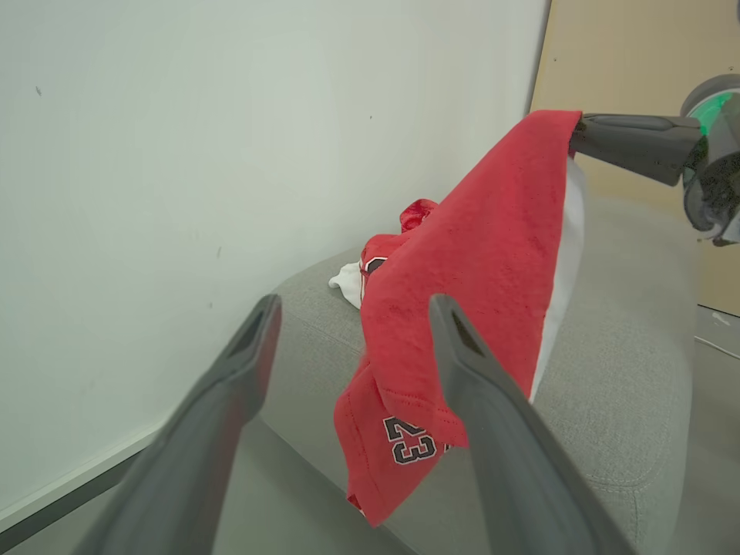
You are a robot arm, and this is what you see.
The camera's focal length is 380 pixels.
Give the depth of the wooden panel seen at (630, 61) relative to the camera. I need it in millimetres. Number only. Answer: 1192
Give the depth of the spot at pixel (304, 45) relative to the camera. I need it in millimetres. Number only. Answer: 618
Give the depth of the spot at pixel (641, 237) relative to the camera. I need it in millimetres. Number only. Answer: 803
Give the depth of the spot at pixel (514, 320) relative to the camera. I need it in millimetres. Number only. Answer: 217
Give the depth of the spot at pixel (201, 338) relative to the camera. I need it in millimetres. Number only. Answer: 640
